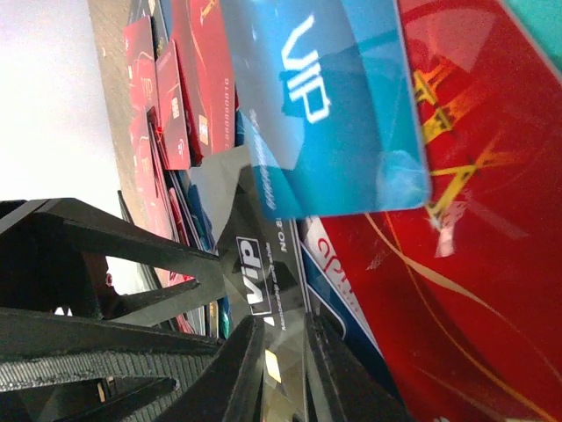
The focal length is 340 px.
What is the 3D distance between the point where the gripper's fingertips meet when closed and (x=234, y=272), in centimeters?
4.4

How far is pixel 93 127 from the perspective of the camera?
0.469 m

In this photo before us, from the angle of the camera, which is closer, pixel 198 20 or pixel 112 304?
pixel 198 20

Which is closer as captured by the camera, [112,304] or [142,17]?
[112,304]

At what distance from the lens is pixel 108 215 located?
0.469ft

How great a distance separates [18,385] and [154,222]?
0.489 feet

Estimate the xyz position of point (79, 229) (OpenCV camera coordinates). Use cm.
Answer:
(-7.8, 0.7, 13.3)

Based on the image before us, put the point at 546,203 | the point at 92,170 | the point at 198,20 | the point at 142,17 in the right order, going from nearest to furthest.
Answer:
1. the point at 546,203
2. the point at 198,20
3. the point at 142,17
4. the point at 92,170

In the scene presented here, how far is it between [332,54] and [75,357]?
0.095 meters

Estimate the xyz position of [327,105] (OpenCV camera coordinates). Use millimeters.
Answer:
(10, -23, 73)

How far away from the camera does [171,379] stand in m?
0.102

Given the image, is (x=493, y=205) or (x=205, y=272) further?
(x=205, y=272)

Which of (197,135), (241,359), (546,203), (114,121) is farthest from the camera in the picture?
(114,121)

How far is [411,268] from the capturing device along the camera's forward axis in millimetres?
66

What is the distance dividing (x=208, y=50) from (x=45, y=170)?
0.464 metres

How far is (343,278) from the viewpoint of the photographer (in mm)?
84

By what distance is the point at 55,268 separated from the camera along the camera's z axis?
0.460 ft

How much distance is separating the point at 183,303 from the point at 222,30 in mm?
109

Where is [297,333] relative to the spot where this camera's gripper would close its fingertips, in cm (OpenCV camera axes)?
(0.4, 0.3, 1.0)

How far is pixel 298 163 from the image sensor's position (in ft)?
0.281

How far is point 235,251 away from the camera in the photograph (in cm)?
12.8

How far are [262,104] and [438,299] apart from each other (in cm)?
6.4

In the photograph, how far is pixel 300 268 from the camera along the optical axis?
96mm

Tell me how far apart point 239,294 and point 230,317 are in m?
0.032

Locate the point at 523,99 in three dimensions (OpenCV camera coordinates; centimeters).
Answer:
(3.2, -1.4, 4.4)

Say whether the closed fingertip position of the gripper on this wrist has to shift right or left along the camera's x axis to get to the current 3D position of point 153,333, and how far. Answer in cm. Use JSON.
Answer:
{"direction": "left", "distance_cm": 3.7}

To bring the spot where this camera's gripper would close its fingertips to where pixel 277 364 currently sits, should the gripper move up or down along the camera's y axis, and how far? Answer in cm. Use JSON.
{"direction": "down", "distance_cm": 2.0}
